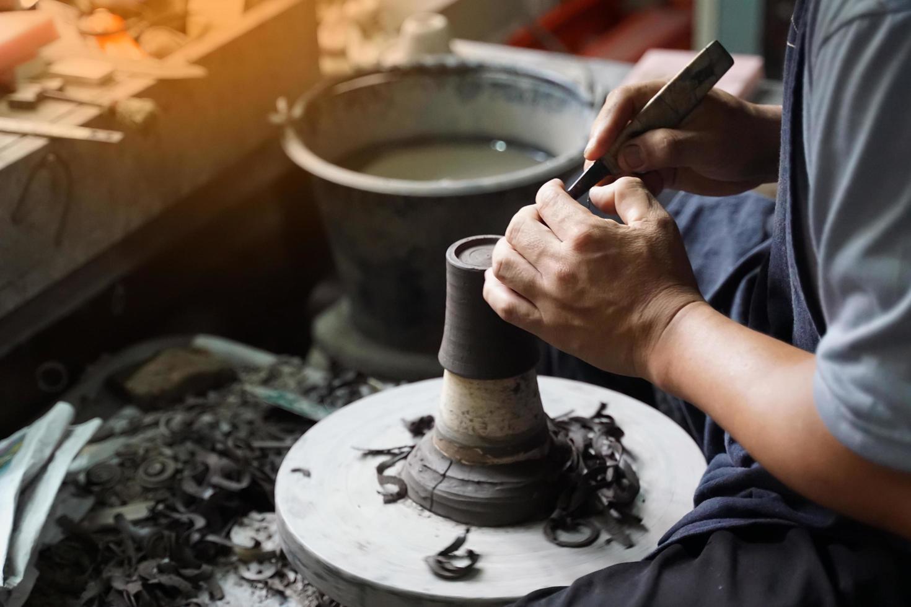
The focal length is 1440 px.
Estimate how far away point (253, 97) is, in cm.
143.2
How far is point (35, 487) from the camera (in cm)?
107.6
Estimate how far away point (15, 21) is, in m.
1.228
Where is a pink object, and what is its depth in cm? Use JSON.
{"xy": [680, 59], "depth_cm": 156.4}
